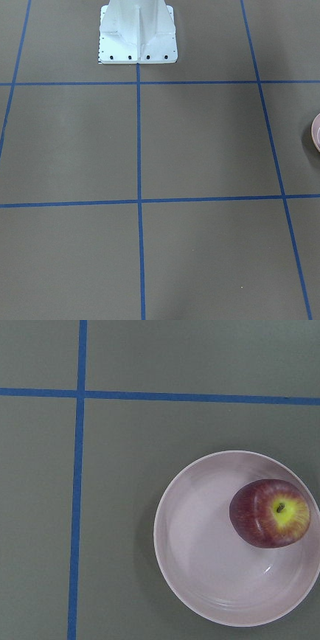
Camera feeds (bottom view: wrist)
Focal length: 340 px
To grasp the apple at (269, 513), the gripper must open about 0.078 m.
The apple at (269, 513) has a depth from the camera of 0.354 m.
